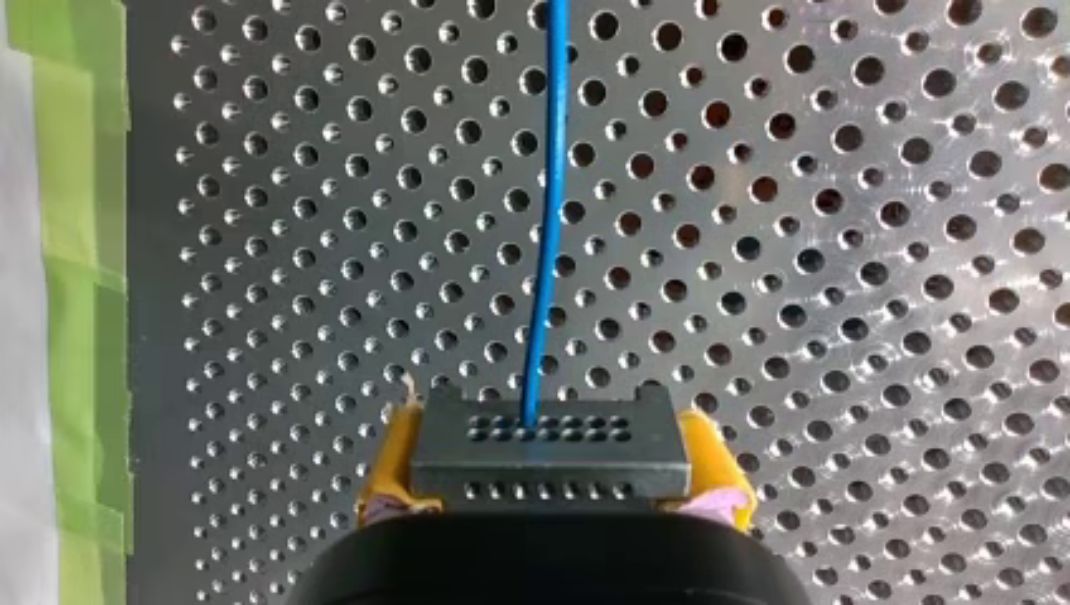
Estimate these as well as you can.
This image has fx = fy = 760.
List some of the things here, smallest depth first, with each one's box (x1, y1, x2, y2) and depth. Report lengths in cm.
green tape: [8, 0, 134, 605]; 28.3 cm
white paper sheet: [0, 0, 58, 605]; 39.8 cm

